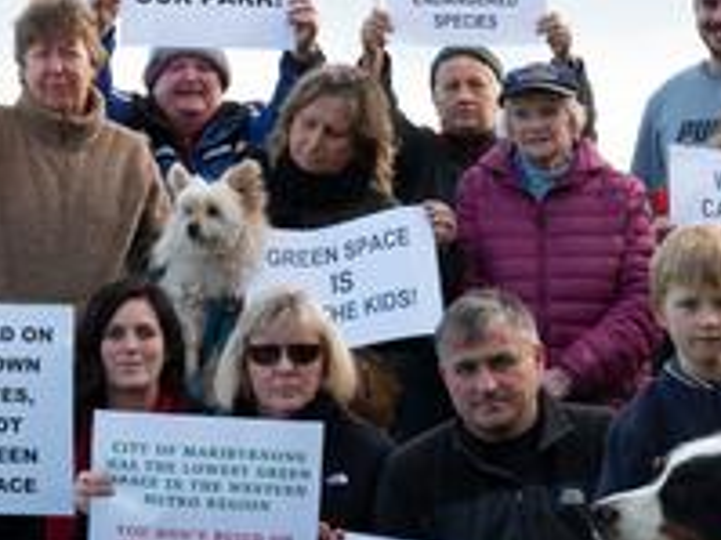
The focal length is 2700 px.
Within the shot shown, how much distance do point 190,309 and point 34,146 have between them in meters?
0.81

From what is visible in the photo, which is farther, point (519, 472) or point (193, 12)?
point (193, 12)

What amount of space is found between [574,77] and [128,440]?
196 centimetres

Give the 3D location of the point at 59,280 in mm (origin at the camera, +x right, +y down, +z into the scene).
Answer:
(-1056, 42, 9769)

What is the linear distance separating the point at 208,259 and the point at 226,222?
15cm

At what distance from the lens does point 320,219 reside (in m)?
9.41

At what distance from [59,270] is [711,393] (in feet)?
11.3

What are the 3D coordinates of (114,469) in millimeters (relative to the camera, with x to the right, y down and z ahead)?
(-784, 639, 8773)

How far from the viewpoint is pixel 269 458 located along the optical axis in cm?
847

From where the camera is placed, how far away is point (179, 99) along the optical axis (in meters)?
10.3

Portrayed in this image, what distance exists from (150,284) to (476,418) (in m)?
1.70

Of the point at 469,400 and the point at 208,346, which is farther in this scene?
the point at 208,346

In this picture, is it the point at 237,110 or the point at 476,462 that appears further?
the point at 237,110

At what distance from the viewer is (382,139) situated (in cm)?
939

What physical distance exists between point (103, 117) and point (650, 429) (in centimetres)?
338

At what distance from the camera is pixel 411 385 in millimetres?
9335

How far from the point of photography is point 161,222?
9707 millimetres

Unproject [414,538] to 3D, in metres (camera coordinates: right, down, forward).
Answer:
(0.16, 0.79, 7.95)

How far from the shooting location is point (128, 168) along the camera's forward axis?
31.9 ft

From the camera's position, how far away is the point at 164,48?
33.9 ft

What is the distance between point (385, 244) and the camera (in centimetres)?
892
